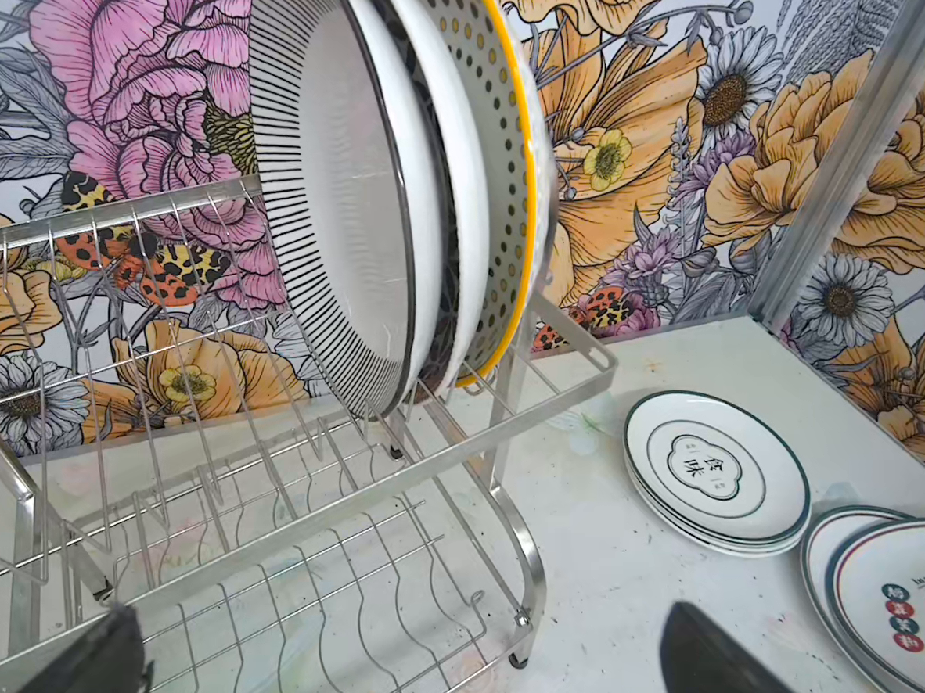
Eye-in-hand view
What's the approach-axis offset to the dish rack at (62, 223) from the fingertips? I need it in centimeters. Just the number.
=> 25.5
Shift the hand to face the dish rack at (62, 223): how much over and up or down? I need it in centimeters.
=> left by 20.2 / up by 0.3
